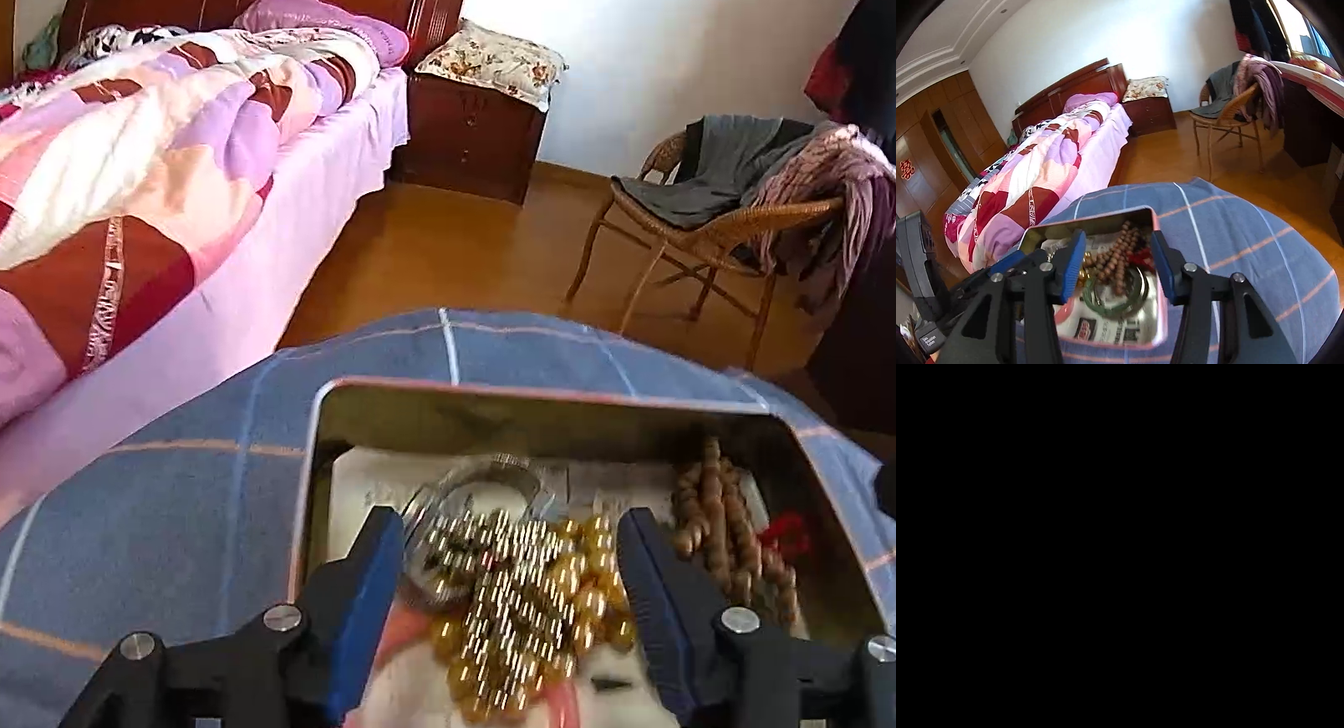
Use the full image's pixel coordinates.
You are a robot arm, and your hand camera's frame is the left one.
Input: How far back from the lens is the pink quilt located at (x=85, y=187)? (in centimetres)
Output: It's about 50.3 cm away.
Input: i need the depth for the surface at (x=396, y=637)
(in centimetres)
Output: It's about 14.7 cm away.
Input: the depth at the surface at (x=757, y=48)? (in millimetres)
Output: The camera is 1710 mm from the surface at (x=757, y=48).
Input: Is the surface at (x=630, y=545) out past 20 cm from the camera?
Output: no
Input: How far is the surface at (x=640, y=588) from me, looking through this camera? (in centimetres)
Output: Approximately 9.1 cm.
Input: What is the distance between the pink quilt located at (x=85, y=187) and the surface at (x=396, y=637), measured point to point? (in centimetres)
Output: Approximately 64.8 cm.
